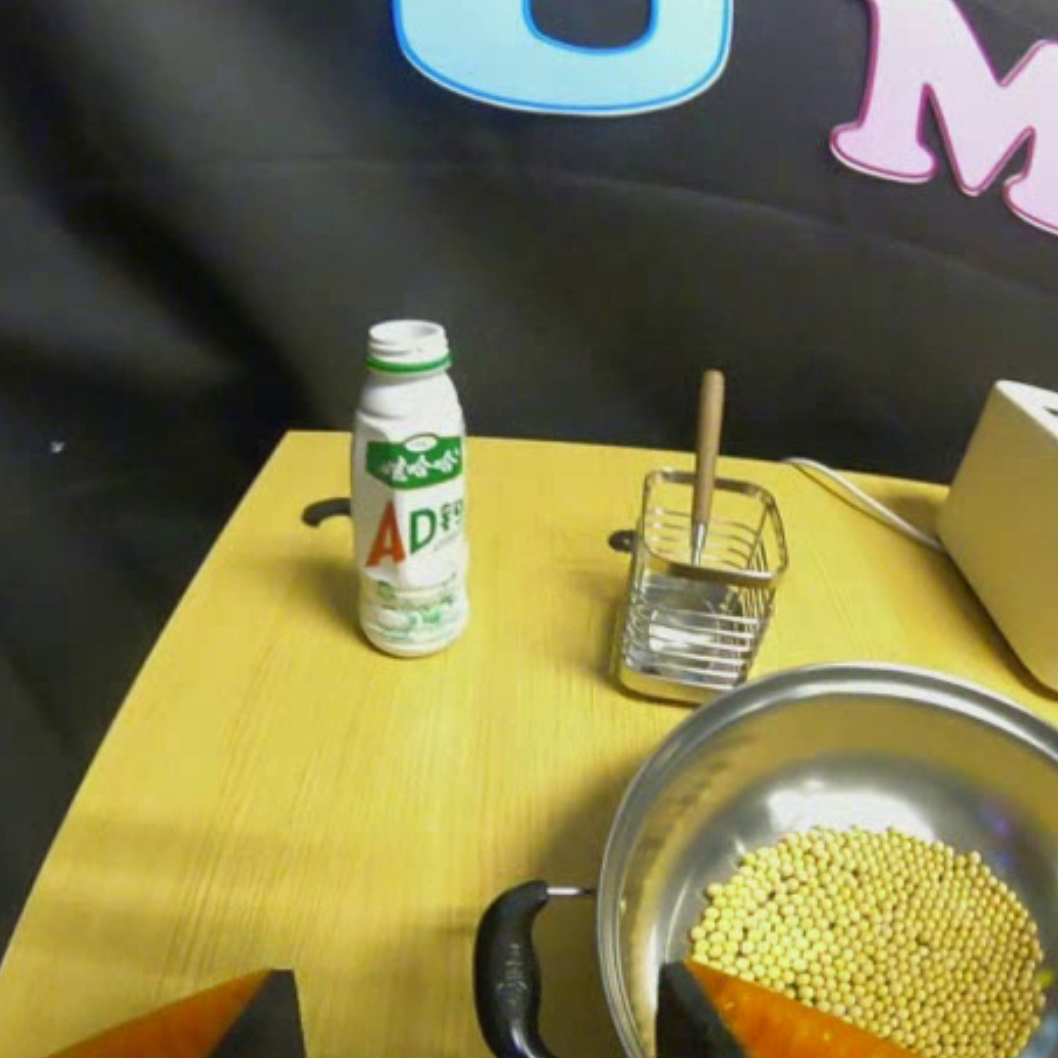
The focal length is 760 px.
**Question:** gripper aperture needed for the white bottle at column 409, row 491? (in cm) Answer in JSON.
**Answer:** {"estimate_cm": 5.6}

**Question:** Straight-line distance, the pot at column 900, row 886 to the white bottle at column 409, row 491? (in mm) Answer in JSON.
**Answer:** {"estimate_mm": 320}

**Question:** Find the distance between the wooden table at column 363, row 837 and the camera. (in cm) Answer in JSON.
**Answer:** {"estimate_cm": 33.3}

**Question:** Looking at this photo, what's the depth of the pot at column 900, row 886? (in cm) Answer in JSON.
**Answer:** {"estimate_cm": 30.7}

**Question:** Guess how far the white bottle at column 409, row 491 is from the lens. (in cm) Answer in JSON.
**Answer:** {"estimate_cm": 35.2}

